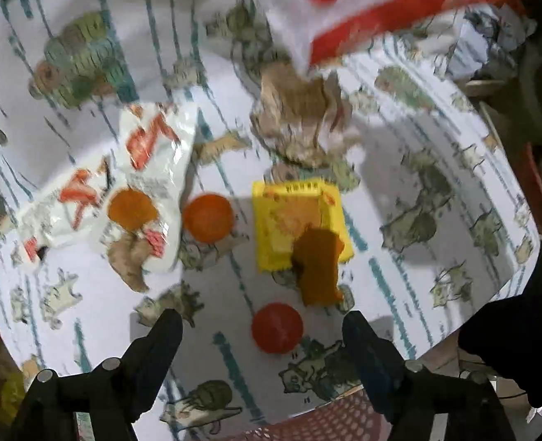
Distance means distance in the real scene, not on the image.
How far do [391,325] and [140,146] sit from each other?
0.206 meters

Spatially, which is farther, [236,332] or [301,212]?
[301,212]

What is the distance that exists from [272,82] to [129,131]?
0.111 m

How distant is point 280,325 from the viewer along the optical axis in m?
0.129

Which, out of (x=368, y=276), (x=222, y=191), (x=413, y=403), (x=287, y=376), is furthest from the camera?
(x=222, y=191)

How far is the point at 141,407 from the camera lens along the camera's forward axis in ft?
0.187

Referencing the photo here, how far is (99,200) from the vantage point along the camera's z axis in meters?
0.160

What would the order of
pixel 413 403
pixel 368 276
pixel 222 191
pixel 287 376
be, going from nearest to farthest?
1. pixel 413 403
2. pixel 287 376
3. pixel 368 276
4. pixel 222 191

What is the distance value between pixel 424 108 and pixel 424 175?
0.305ft

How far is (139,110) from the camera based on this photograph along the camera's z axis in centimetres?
16.0

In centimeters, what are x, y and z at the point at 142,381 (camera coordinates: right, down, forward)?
(-4.2, 5.2, 6.3)

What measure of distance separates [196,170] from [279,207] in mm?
67

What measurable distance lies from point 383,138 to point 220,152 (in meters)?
0.133

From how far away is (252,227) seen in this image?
160 mm

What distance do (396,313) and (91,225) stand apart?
0.222 metres

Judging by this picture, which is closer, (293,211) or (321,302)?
(321,302)

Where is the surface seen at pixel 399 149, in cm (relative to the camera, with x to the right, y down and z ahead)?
(10.8, -6.1, 18.7)

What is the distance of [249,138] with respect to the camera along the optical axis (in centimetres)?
18.7

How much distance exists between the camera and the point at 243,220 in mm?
162

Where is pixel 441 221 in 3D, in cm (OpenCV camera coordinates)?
(13.1, -0.2, 16.3)

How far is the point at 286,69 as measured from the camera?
14.2cm

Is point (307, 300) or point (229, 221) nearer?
point (307, 300)

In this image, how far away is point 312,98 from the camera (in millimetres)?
133
